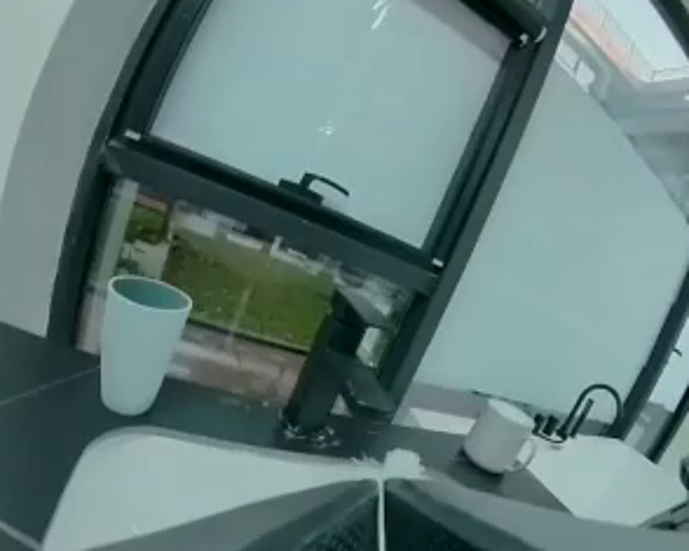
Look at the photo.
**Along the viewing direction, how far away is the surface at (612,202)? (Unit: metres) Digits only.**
1.58

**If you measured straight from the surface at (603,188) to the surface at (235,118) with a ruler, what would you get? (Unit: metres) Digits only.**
1.73

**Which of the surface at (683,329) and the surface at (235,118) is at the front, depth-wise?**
surface at (235,118)

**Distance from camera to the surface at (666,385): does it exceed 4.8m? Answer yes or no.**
no

